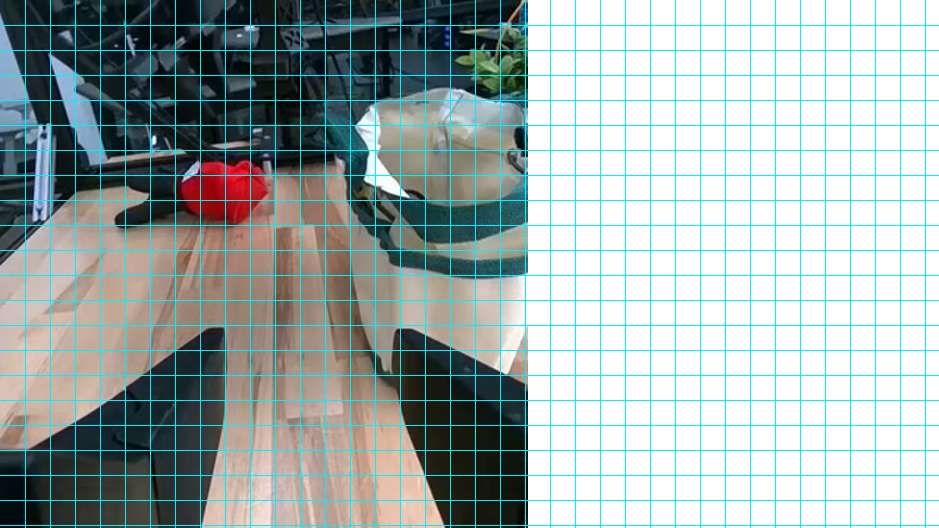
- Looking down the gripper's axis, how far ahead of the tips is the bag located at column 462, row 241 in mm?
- 118 mm
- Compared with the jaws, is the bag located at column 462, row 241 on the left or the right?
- right
